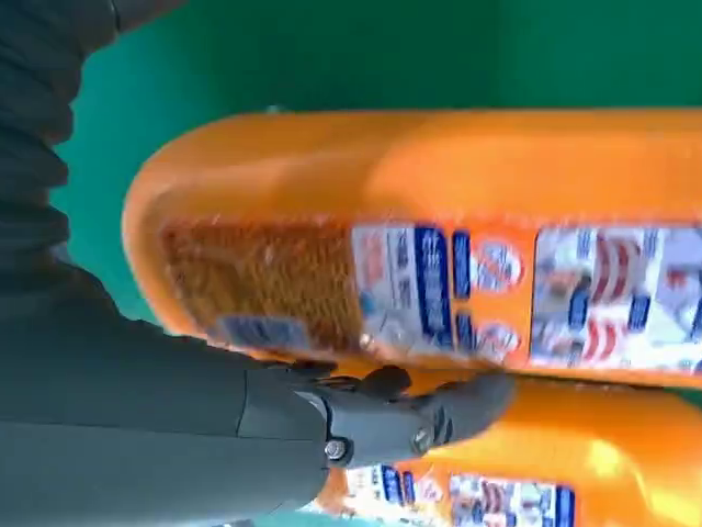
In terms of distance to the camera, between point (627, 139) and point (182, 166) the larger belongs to point (182, 166).
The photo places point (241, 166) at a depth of 140 mm.
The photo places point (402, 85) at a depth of 173 mm.
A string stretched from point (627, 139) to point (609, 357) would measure 57 mm.
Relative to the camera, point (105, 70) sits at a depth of 221 mm.
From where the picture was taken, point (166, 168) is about 151 mm away.
